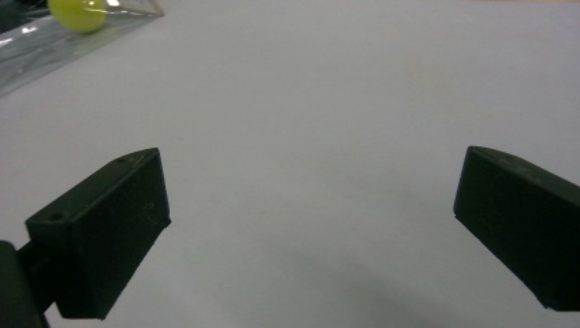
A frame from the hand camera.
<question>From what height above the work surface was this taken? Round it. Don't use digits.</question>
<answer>Fourteen centimetres</answer>
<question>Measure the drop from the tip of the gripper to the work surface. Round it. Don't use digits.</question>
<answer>Five centimetres</answer>
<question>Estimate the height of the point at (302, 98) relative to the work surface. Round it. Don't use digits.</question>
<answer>Zero centimetres</answer>
